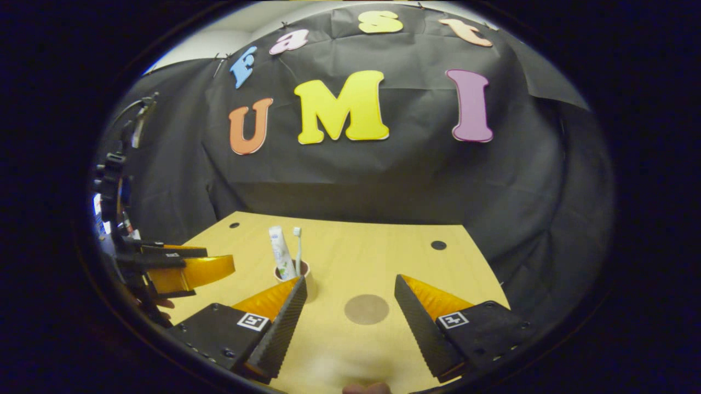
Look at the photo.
What's the camera depth reading for the round coaster at (367, 309)? Use a full sentence.
The round coaster at (367, 309) has a depth from the camera of 307 mm.
For this image, is point (414, 180) less than 300 mm away from the camera?
no
Checking: how far is point (352, 71) from my camera right now? Use a full sentence.
Point (352, 71) has a depth from the camera of 461 mm.
What is the depth value of point (488, 196)? Use a full sentence.
Point (488, 196) has a depth from the camera of 505 mm.
